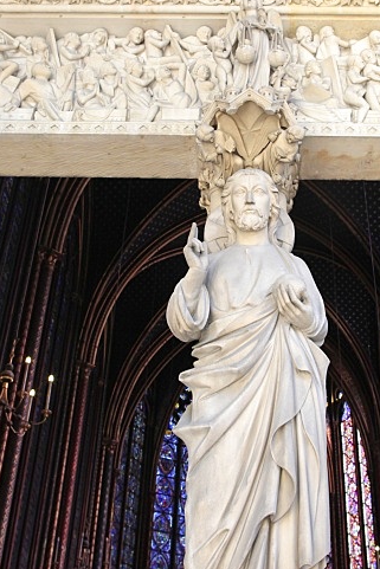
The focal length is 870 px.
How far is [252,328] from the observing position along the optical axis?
3.84 meters

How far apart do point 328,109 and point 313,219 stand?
35.1 ft

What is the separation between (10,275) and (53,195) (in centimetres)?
175

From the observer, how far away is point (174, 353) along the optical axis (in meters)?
19.7

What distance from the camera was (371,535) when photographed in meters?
17.6

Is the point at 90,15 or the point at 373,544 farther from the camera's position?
the point at 373,544

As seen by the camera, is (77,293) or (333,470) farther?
(333,470)

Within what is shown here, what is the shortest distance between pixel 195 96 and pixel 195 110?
15 centimetres

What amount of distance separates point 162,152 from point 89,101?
0.57 metres

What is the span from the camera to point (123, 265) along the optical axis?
637 inches

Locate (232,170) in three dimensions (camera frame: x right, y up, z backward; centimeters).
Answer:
(24, 65, -494)

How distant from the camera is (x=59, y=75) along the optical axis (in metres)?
5.59

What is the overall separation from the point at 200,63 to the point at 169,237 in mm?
10514

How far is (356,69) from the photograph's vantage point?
5460mm

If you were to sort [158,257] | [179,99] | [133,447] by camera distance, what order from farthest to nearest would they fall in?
[133,447]
[158,257]
[179,99]

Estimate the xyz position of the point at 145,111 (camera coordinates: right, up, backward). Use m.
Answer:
(-0.28, 1.07, -5.35)

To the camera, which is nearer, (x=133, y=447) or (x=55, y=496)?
(x=55, y=496)

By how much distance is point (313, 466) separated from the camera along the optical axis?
141 inches

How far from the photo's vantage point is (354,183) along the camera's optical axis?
582 inches

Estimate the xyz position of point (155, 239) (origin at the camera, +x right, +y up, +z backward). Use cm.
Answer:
(-63, 84, -1607)

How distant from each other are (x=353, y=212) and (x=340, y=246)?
1061mm

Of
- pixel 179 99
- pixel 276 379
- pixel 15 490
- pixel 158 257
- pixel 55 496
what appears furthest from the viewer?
pixel 158 257

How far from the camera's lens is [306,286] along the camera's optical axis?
3.88 m
